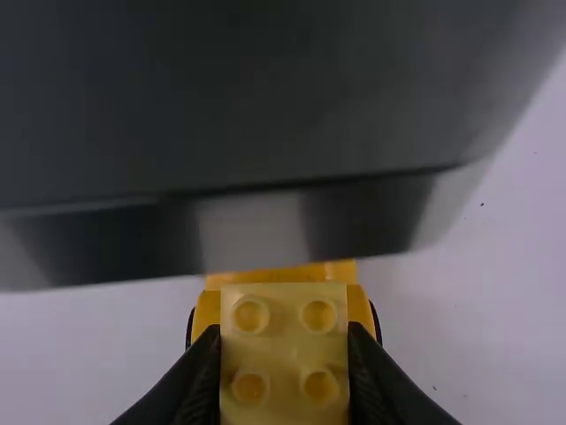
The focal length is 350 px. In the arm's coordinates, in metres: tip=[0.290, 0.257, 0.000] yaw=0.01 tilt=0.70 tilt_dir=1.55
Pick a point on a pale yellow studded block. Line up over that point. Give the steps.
Pale yellow studded block: pixel (284, 332)
Where the gripper would land: (286, 343)
Error right in the image ≈ 0.000 m
Error up in the image ≈ 0.003 m
Image right, in the arm's axes = (cos(yaw), sin(yaw)) = (cos(0.01), sin(0.01)) = (1.000, 0.010)
Image up, in the arm's axes = (-sin(yaw), cos(yaw)) = (-0.010, 1.000)
Move = error right · image right + error up · image up = 0.000 · (1.000, 0.010) + 0.003 · (-0.010, 1.000) = (0.000, 0.003) m
New position = tip + move = (0.290, 0.257) + (0.000, 0.003) = (0.290, 0.260) m
Distance to move = √(0.000² + 0.003²) = 0.003 m
Lined up before moving (within 0.02 m)? 0.003 < 0.02, so yes
